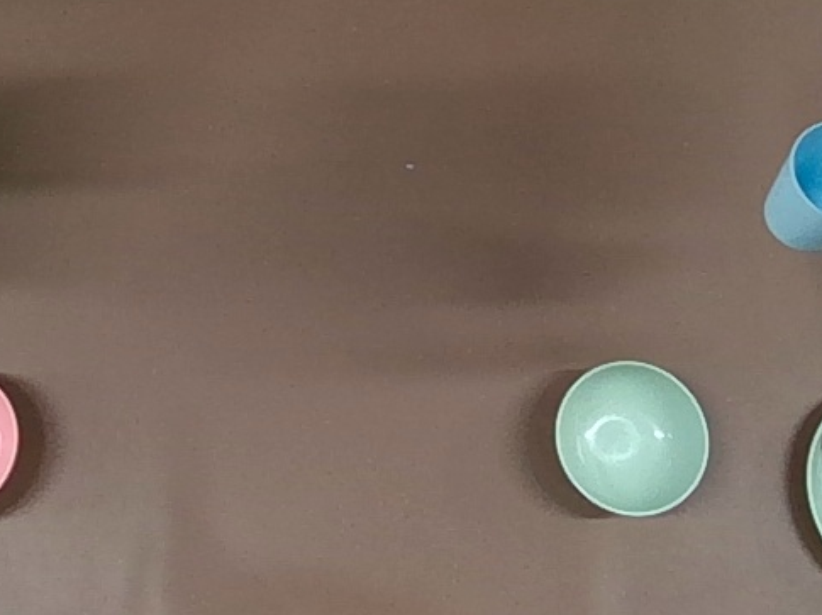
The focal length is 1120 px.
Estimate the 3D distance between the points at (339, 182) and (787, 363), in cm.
45.7
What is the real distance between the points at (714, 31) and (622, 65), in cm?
10.7
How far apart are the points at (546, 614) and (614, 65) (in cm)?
54.0
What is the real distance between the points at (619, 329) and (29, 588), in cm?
59.1
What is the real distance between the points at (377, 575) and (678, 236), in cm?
43.2
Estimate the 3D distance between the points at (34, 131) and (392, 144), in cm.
36.7
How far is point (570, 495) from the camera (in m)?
0.999
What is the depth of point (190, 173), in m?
1.128
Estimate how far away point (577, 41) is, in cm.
116.8
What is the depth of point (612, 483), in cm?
100.3
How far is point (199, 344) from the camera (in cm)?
106.7
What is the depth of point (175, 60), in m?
1.171
